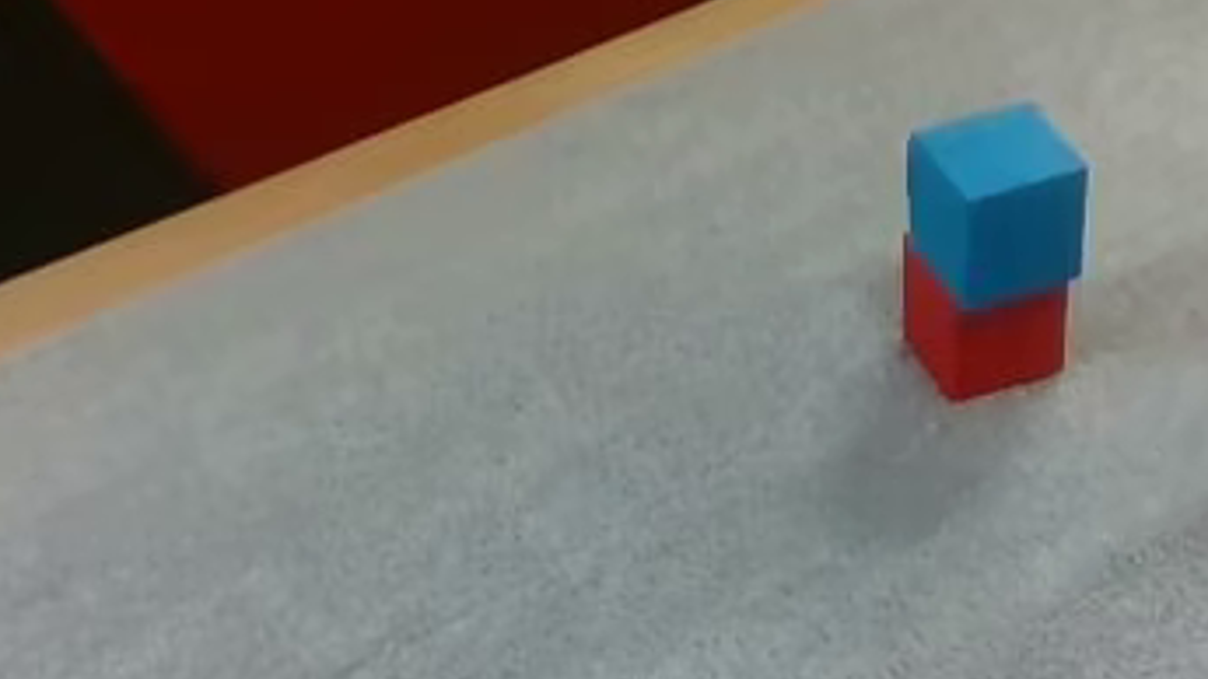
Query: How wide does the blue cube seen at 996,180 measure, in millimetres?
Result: 55 millimetres
